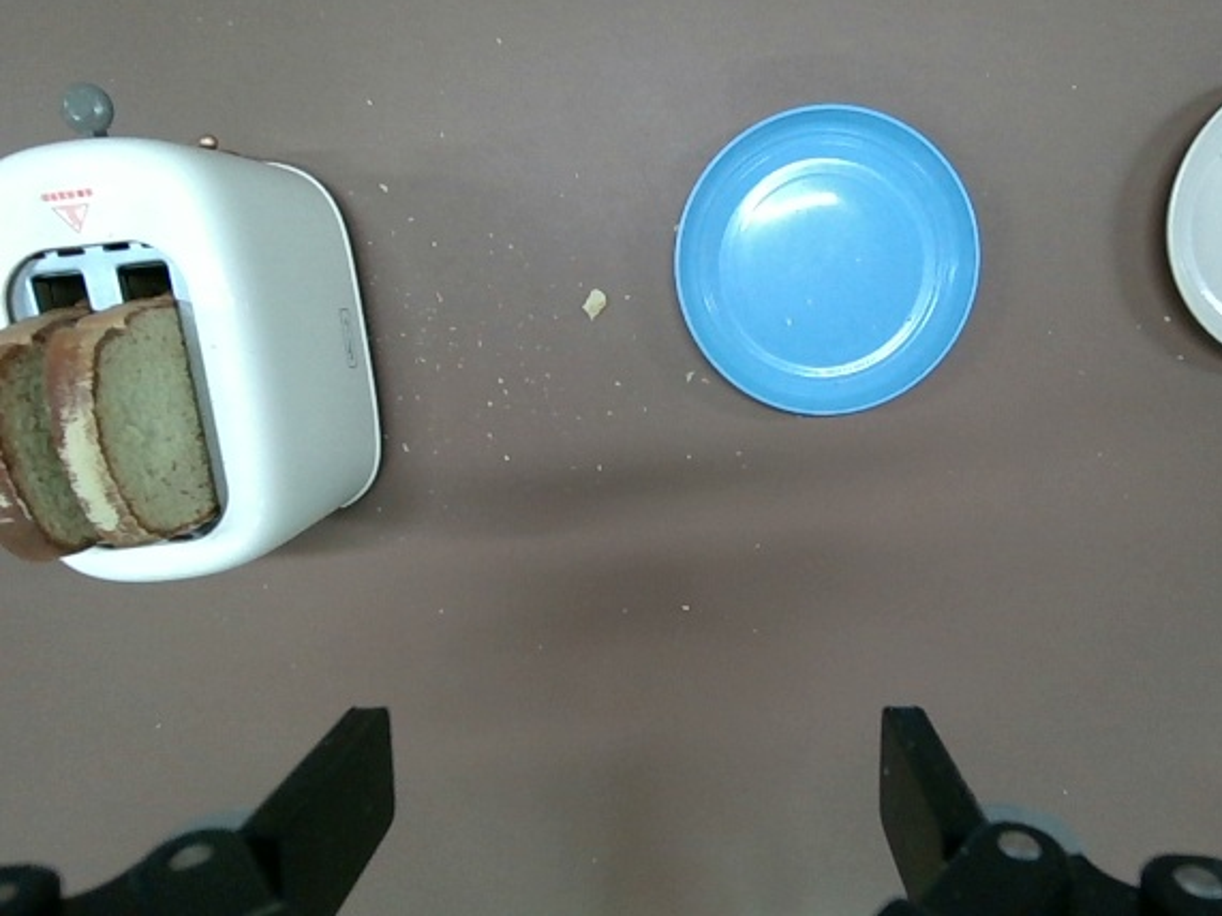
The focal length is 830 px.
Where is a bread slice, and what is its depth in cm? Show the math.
Location: (120, 390)
Opposite edges: (102, 312), (151, 540)
Size in the image = √((151 − 102)² + (540 − 312)²) = 233 px
Physical size ≈ 10.2 cm
Distance from the camera = focal length × physical size / size in the image = 830 × 10.2 / 233 = 36.3 cm
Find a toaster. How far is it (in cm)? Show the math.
Location: (112, 221)
Opposite edges: (144, 141), (236, 565)
Size in the image = √((236 − 144)² + (565 − 141)²) = 434 px
Physical size ≈ 21.4 cm
Distance from the camera = focal length × physical size / size in the image = 830 × 21.4 / 434 = 40.9 cm
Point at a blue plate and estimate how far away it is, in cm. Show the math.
Location: (829, 240)
Opposite edges: (828, 105), (828, 414)
Size in the image = 414 − 105 = 309 px
Physical size ≈ 19.9 cm
Distance from the camera = focal length × physical size / size in the image = 830 × 19.9 / 309 = 53.5 cm
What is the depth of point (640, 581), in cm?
59.7
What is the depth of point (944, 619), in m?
0.605
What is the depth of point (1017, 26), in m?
0.537
